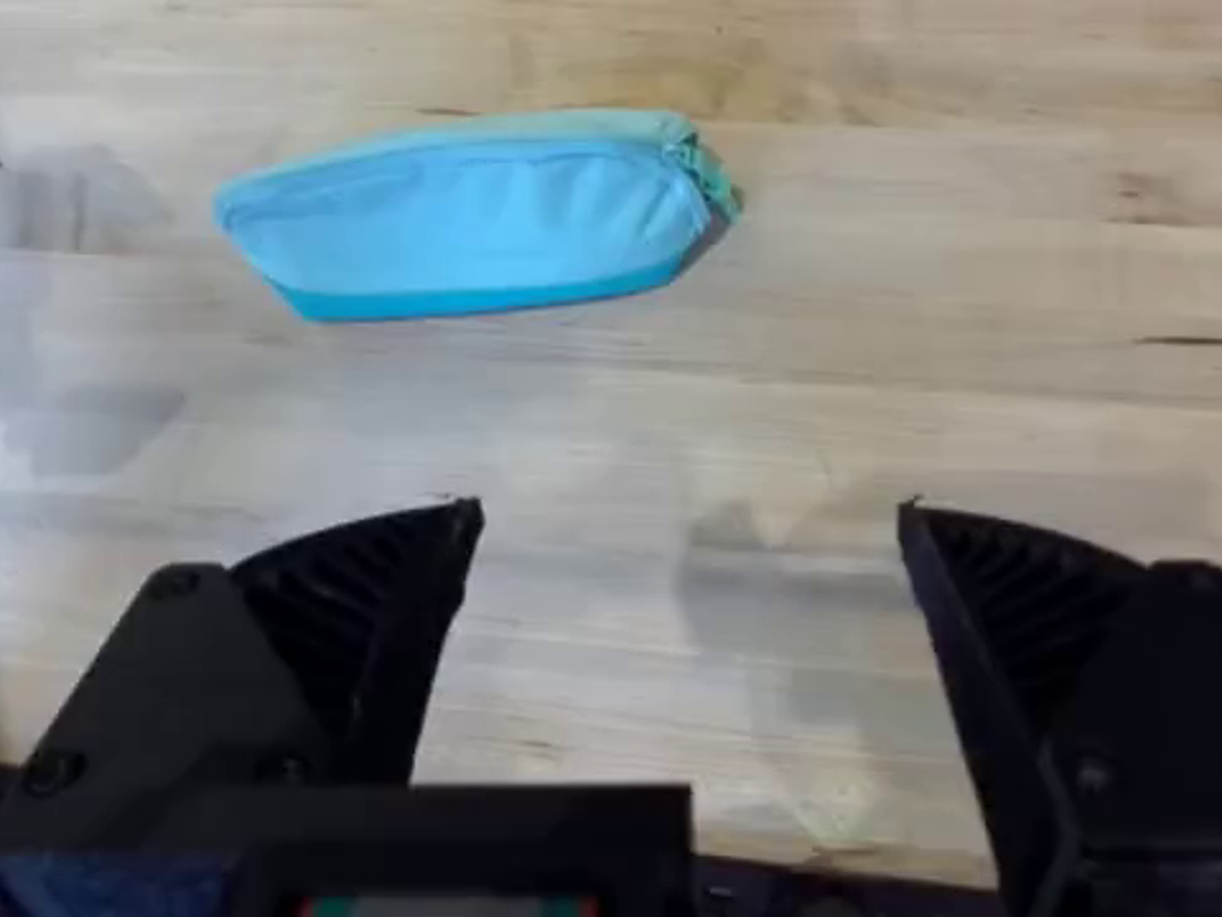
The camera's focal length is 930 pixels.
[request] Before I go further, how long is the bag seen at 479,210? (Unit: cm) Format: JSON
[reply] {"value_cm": 24.1}
